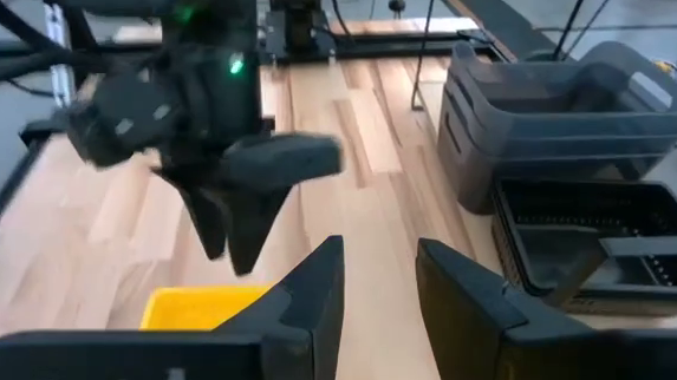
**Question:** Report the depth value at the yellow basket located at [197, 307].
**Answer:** approx. 11.7 in

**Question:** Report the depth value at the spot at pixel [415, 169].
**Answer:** approx. 19.9 in

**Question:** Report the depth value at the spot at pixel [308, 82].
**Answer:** approx. 25.6 in

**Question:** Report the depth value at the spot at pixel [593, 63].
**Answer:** approx. 16.4 in

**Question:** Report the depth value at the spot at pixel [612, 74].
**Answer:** approx. 16.0 in

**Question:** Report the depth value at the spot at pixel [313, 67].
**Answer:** approx. 27.0 in

